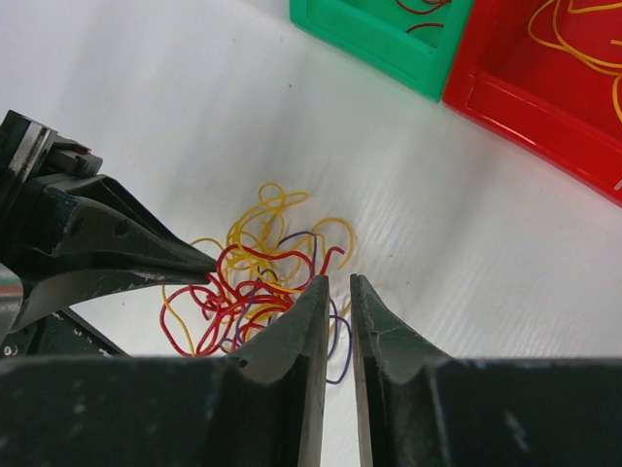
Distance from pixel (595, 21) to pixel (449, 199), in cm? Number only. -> 13
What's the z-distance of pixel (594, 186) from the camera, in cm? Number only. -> 21
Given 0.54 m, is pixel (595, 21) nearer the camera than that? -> yes
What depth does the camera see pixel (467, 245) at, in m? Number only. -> 0.26
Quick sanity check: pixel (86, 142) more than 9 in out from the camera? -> yes
